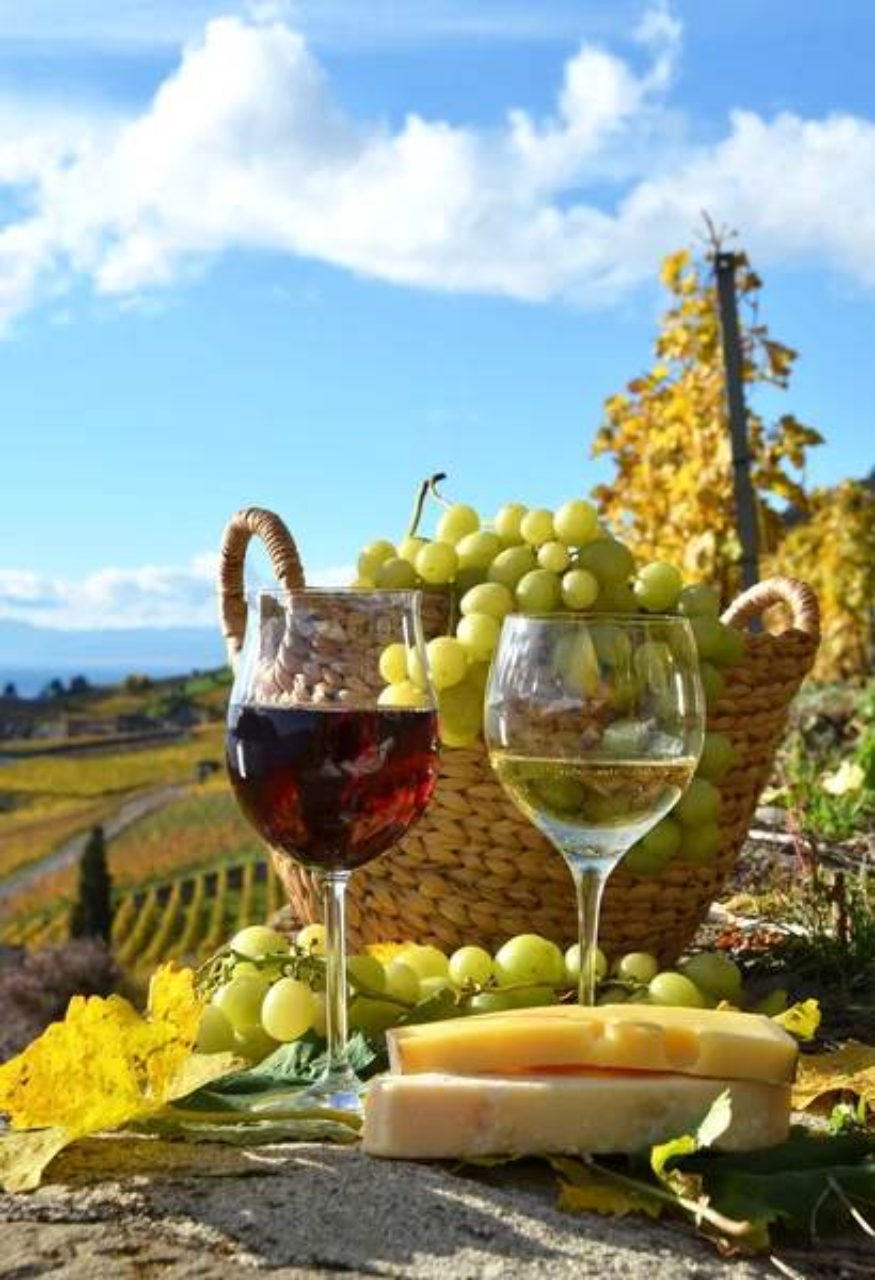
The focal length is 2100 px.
Okay, and how long is the grape bunch near (415, 976) (centimetres)? No need to be exact. Tell me briefly.
Answer:
I'd guess 23 centimeters.
Is the wicker basket farther from the camera than the grape bunch near (415, 976), or is it the other way around? Tell me briefly.
Answer:
The wicker basket, by depth.
Which is more close to camera, the cheese wedge near (558, 1114) or the white wine glass near (594, 737)? Tell me briefly.
Answer:
The cheese wedge is closer to the camera.
Does a 17 centimeters opening suffice to grasp the white wine glass near (594, 737) across its width? (Y/N)
Answer:
Y
How long does the cheese wedge near (558, 1114) measure from end to end (centimetres)? No need to be exact. Tell me briefly.
Answer:
It comes to about 15 centimeters.
